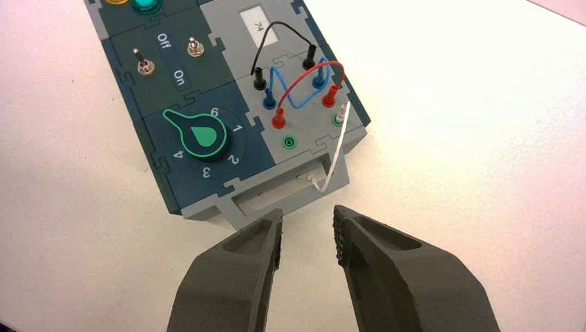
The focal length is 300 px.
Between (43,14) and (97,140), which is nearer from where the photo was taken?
(97,140)

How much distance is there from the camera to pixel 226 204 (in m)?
0.277

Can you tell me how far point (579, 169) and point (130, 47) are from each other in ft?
1.919

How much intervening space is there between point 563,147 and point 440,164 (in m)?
0.182

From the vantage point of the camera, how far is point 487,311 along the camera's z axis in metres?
0.072

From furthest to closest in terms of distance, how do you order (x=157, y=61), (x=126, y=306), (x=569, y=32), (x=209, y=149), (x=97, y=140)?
(x=569, y=32), (x=97, y=140), (x=126, y=306), (x=157, y=61), (x=209, y=149)

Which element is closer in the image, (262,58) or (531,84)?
(262,58)

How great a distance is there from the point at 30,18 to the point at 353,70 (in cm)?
45.0

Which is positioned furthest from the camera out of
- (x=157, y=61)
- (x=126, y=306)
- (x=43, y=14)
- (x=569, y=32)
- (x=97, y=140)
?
(x=569, y=32)

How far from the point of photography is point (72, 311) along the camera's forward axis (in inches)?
12.91

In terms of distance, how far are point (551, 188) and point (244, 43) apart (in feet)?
1.440

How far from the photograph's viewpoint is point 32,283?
1.088 ft

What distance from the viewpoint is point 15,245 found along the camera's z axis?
33.9 centimetres

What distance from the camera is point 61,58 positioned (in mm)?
391

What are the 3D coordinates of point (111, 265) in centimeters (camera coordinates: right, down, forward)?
(-21.0, 11.9, 34.0)

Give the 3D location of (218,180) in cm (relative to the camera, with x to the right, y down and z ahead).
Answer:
(-7.0, 1.5, 28.1)

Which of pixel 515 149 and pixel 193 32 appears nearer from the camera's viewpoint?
pixel 193 32

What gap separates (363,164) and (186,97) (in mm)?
228

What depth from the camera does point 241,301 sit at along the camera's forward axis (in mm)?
69

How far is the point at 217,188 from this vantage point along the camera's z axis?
0.918ft

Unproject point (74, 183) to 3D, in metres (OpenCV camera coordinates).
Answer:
(-0.267, 0.024, 0.357)

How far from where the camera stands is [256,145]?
291 mm

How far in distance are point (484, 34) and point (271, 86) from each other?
0.359 m
